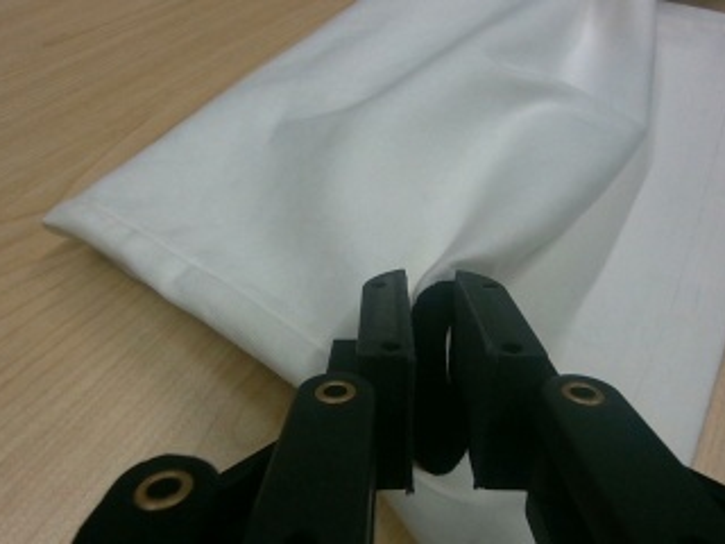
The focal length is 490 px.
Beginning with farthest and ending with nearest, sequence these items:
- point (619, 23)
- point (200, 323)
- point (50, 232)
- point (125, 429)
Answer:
point (619, 23), point (50, 232), point (200, 323), point (125, 429)

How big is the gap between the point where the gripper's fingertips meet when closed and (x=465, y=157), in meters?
0.08

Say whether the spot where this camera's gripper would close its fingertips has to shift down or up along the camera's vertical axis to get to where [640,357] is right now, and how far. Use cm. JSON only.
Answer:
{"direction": "down", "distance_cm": 2.0}

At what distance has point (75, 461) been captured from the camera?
13.2 cm

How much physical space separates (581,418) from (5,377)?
15.8 cm

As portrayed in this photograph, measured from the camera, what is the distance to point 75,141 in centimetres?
21.4

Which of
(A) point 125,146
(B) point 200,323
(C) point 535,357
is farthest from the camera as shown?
(A) point 125,146

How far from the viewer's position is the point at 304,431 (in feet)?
0.20

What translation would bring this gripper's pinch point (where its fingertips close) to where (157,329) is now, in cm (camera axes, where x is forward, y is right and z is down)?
(4.4, -7.8, 1.1)

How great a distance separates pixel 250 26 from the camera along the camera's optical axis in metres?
0.28

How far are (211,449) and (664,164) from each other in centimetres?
21.4

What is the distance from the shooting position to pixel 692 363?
0.499ft

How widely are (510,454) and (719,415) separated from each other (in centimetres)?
11.1

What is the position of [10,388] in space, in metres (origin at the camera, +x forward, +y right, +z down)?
(0.145, -0.102, 0.034)

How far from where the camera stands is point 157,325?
15.9cm

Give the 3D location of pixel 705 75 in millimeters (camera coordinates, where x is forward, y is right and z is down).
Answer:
(259, 187, -107)

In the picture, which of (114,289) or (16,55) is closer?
(114,289)

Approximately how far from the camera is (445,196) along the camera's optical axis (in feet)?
0.54

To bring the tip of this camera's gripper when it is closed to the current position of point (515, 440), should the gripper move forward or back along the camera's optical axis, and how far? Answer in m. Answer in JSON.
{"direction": "back", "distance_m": 0.041}

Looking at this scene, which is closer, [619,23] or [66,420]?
[66,420]

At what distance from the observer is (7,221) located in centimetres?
18.5

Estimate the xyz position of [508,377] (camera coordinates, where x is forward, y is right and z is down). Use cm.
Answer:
(7.1, 2.1, 1.5)

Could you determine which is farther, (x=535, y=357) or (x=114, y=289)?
(x=114, y=289)

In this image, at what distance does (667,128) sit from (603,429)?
22.4 cm

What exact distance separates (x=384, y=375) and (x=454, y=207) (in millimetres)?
98

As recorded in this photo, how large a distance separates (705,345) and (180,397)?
0.17 meters

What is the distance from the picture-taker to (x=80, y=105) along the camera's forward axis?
0.23 metres
